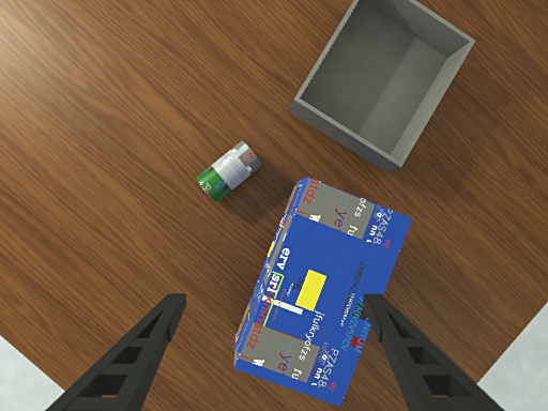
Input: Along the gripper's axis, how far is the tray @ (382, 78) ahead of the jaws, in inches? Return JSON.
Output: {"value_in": 12.9}
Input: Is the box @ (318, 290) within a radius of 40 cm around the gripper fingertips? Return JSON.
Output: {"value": true}
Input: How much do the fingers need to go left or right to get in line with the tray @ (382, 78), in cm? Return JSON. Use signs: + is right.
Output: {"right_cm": 11.9}
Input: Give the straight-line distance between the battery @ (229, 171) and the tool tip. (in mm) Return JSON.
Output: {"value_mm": 260}
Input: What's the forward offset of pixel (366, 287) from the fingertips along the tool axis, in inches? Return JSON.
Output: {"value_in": 7.4}
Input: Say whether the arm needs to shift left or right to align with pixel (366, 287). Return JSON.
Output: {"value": "right"}
